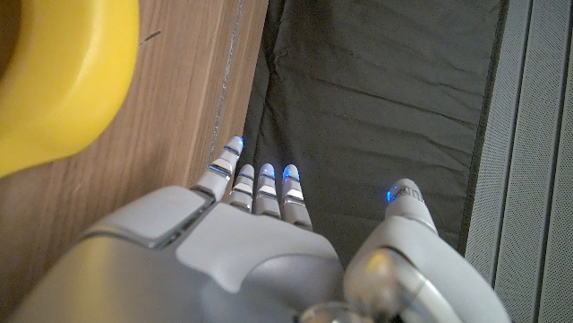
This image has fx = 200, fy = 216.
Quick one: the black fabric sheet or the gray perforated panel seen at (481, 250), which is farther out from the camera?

The gray perforated panel

